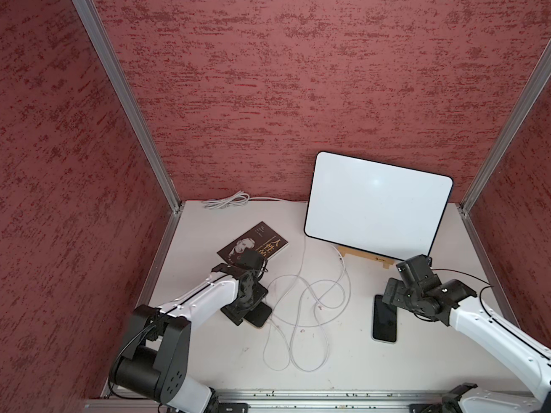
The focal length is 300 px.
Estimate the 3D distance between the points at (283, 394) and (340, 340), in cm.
21.5
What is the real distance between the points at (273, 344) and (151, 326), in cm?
45.0
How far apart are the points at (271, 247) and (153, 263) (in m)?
0.439
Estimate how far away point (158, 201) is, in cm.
114.8
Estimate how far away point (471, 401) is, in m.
0.615
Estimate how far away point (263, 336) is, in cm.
89.8
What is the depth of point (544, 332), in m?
0.864
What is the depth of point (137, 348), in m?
0.452
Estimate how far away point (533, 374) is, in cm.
44.0
